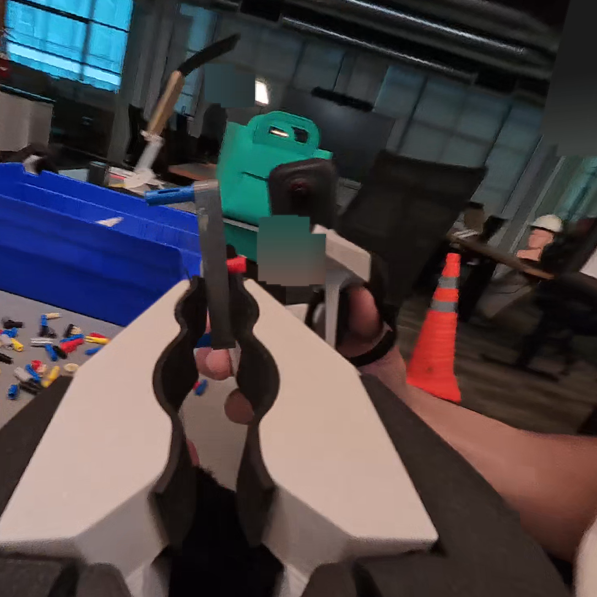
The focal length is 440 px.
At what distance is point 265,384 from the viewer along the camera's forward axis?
3.85 inches

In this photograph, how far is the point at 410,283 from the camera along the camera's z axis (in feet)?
3.94

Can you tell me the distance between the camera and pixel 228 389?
1.306ft

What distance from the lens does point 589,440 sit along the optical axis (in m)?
0.40

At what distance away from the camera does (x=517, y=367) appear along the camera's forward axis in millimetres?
3607

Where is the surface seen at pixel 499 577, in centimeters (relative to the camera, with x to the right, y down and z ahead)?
(2.6, 3.8, 6.3)

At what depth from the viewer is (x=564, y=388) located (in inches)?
138.44

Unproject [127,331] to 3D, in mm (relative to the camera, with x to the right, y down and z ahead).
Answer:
(-43, 9, 103)

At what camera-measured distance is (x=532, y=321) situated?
5025mm

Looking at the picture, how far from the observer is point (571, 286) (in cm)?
68.0

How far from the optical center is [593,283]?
661 millimetres

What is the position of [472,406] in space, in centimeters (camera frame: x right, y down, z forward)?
(89.3, 60.9, 254.5)

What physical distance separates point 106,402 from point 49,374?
0.964 ft

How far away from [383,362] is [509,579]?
0.21 m
